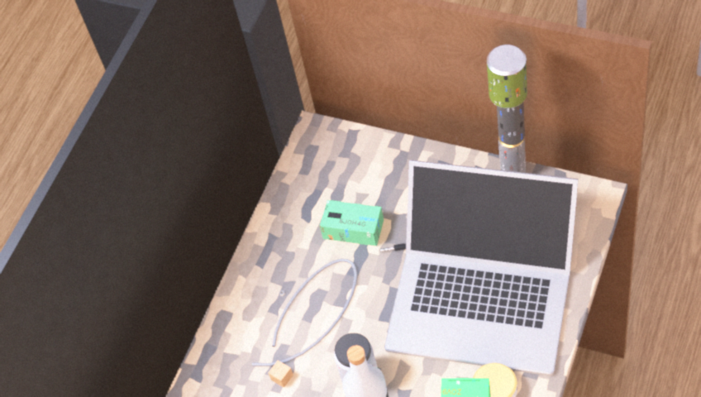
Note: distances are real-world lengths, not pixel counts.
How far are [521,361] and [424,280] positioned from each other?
26.3 cm

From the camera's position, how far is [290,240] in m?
2.852

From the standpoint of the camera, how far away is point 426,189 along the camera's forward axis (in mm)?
2715

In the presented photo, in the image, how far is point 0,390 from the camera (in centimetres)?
228.5

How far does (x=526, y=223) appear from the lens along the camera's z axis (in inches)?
105.82

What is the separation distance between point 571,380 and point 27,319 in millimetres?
1729

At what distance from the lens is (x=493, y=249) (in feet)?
8.949

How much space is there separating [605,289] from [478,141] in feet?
1.953

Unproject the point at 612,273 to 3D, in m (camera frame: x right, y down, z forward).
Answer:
(0.631, 0.180, 3.270)

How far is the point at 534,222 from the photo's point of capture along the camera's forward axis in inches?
105.61

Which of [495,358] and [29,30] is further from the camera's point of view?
[29,30]

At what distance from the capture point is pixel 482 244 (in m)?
2.730

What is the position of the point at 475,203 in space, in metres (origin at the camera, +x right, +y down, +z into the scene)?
(0.249, 0.009, 2.699)

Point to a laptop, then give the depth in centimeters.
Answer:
(484,266), 274.2 centimeters

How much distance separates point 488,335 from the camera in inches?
104.53

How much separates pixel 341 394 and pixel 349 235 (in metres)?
0.348

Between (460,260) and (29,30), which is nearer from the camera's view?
(460,260)

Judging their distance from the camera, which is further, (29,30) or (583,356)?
(29,30)
